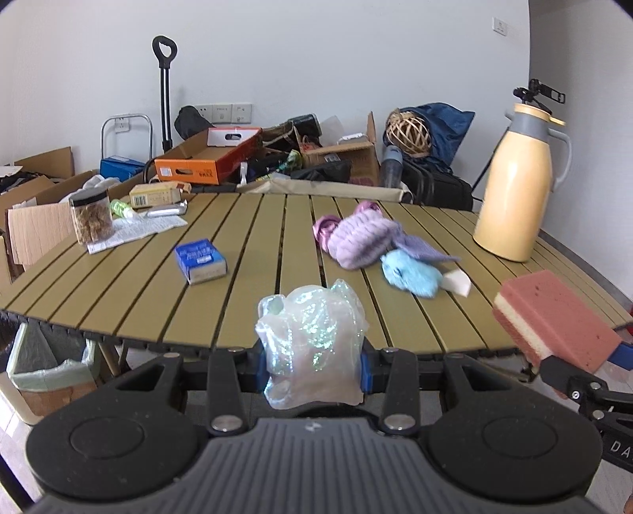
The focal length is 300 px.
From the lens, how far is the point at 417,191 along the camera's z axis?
0.764 meters

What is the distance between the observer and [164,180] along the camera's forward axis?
2.573 feet

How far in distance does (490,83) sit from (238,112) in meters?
1.222

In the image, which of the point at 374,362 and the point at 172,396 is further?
the point at 374,362

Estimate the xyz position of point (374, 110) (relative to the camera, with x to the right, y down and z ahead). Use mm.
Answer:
(256, -664, 1142)

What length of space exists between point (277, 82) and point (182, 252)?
3.322 feet

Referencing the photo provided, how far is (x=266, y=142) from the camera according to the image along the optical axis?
1076mm

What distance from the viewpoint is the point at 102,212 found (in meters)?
0.444

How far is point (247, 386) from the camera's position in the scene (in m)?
0.097

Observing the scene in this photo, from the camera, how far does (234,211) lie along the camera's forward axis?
613 millimetres

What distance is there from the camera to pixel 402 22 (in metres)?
0.944

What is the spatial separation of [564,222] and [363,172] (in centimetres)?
218.2

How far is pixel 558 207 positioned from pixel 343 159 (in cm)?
224.5

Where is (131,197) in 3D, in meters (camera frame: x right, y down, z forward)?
(-0.436, -0.157, 0.592)

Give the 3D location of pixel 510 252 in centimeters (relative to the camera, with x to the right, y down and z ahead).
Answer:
(38.8, -2.3, 49.5)

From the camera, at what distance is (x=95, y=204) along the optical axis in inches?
16.86

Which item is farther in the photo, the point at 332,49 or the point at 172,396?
the point at 332,49

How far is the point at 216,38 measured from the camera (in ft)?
3.091

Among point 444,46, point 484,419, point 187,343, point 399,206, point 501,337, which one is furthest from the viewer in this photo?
point 444,46

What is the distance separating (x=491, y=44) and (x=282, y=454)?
171.4cm

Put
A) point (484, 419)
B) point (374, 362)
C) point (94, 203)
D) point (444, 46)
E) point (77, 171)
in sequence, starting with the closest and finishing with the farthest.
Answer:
point (484, 419), point (374, 362), point (94, 203), point (444, 46), point (77, 171)

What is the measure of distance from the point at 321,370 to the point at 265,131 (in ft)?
3.793

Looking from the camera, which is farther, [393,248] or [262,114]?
[262,114]
